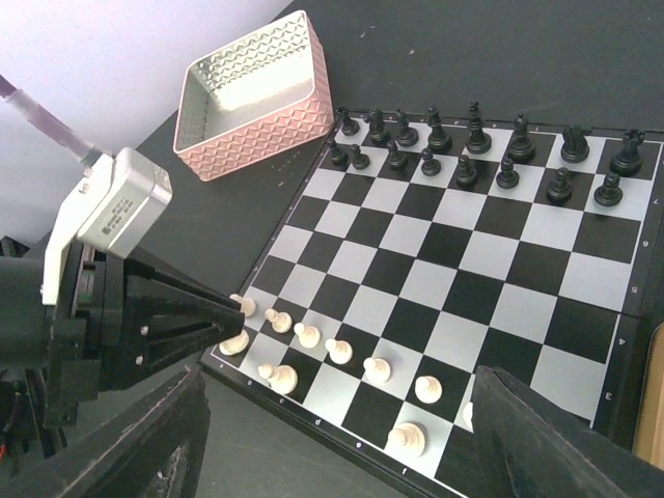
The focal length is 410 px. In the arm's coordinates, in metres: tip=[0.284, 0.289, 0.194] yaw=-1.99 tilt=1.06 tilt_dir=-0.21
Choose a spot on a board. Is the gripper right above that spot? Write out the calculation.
Board: at (443, 279)
Spot straight below the gripper: (444, 460)
Error right in the image ≈ 0.015 m
Error up in the image ≈ 0.111 m
Image right, in the arm's axes = (cos(yaw), sin(yaw)) = (cos(-1.99), sin(-1.99)) = (-0.407, -0.913)
Image up, in the arm's axes = (-sin(yaw), cos(yaw)) = (0.913, -0.407)
Move = error right × image right + error up × image up = 0.015 × (-0.407, -0.913) + 0.111 × (0.913, -0.407) = (0.095, -0.059) m
Goal = tip + move = (0.284, 0.289) + (0.095, -0.059) = (0.379, 0.230) m
Distance to move = √(0.095² + (-0.059)²) = 0.112 m
Lined up (within 0.02 m)? 0.112 ≥ 0.02, so no
